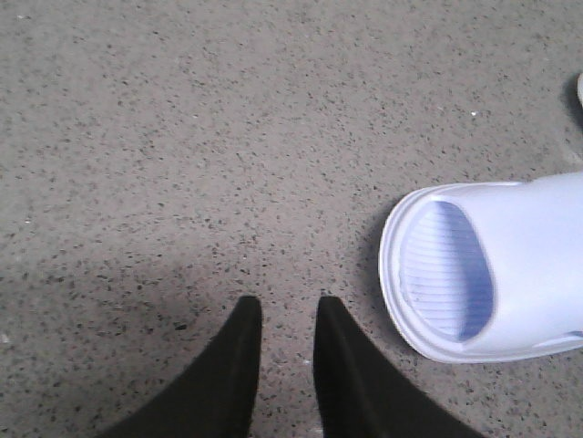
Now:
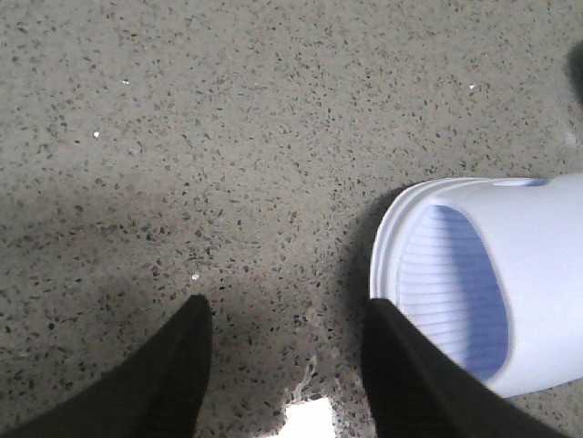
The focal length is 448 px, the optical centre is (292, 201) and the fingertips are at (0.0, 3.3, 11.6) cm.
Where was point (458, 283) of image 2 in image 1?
[459, 265]
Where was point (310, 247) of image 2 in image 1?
[334, 237]
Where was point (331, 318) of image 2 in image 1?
[351, 293]
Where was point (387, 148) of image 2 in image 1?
[399, 162]
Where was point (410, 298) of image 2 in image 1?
[415, 273]
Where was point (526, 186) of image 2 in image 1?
[515, 185]
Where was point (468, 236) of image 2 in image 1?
[467, 229]
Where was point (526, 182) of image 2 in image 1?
[517, 183]
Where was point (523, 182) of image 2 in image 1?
[514, 183]
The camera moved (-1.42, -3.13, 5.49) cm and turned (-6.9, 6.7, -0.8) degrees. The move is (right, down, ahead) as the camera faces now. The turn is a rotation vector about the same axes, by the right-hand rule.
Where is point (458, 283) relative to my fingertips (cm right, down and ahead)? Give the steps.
In image 1: (459, 265)
Lens distortion: small
With the camera's turn undone = (459, 265) rotated by (6.9, -6.7, 0.8) degrees = (400, 211)
Parallax in y = 211 - 283 = -72 px
Pixels from centre = 211 - 201 = 10 px
Depth = (focal length · move down - pixels from centre · move ahead) / parallax = (448 · (-3.13) - 10 · 5.49) / (-72) = (-1402.24 - 54.9) / (-72) = -1457.14 / (-72) = 20.2 cm
Right of the camera = (x - centre x) · depth / focal length = (458 - 292) · 20.2 / 448 = 7.5 cm
Down from the camera = (y - centre y) · depth / focal length = (283 - 201) · 20.2 / 448 = 3.7 cm
From the fingertips = (right, down, depth) - fingertips = (7.5, 3.7, 20.2) - (0.0, 3.3, 11.6) = (7.5, 0.4, 8.6) cm
If I closed now, would that point be between the fingertips? no
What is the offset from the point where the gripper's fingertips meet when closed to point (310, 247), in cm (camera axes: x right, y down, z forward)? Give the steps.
In image 1: (334, 237)
Lens distortion: small
With the camera's turn undone = (334, 237) rotated by (6.9, -6.7, 0.8) degrees = (281, 183)
Parallax in y = 183 - 247 = -64 px
Pixels from centre = 183 - 201 = -18 px
Depth = (focal length · move down - pixels from centre · move ahead) / parallax = (448 · (-3.13) - (-18) · 5.49) / (-64) = (-1402.24 - (-98.82)) / (-64) = -1303.42 / (-64) = 20.4 cm
Right of the camera = (x - centre x) · depth / focal length = (310 - 292) · 20.4 / 448 = 0.8 cm
Down from the camera = (y - centre y) · depth / focal length = (247 - 201) · 20.4 / 448 = 2.1 cm
From the fingertips = (right, down, depth) - fingertips = (0.8, 2.1, 20.4) - (0.0, 3.3, 11.6) = (0.8, -1.2, 8.8) cm
If I closed now, would that point be between the fingertips? no
